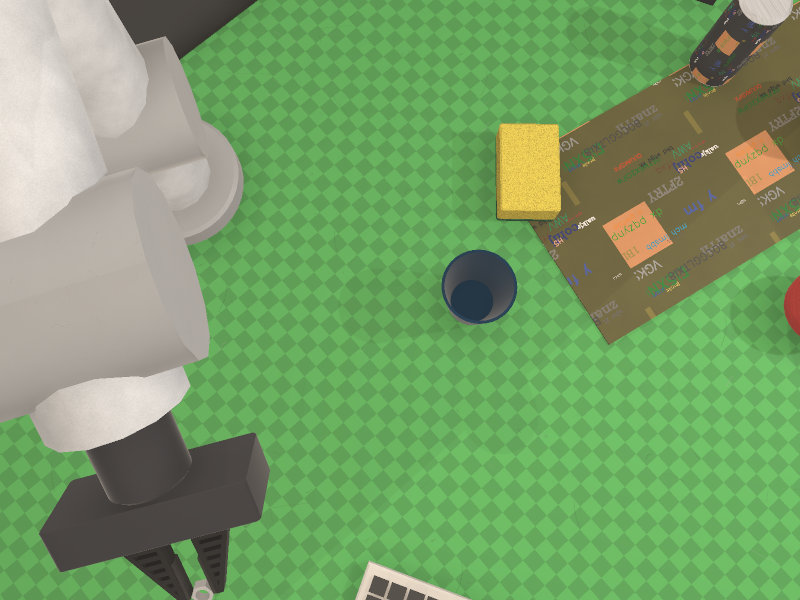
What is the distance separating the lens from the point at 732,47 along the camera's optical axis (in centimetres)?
76.7

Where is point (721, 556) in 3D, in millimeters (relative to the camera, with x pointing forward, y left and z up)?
(751, -328, -261)

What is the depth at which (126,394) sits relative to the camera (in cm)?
37.8

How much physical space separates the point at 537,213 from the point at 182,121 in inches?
14.81

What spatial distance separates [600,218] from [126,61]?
0.51 meters

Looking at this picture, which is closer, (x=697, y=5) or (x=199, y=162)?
(x=199, y=162)

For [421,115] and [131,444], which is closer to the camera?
[131,444]

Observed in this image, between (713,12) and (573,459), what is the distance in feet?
1.80

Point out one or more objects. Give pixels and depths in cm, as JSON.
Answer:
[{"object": "sponge", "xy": [527, 172], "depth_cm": 78.6}, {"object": "cup", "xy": [479, 287], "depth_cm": 80.0}]

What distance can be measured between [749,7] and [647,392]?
397mm

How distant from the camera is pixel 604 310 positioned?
2.615 ft

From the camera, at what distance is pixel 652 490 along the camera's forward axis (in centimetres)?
76.3

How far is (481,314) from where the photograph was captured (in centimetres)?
79.4

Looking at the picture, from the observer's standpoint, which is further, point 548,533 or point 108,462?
point 548,533

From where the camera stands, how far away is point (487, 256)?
736 millimetres

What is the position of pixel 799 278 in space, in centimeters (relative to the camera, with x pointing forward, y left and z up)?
(76.3, -41.4, 2.2)

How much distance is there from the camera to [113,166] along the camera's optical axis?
62.5cm

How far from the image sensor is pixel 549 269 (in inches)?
31.81
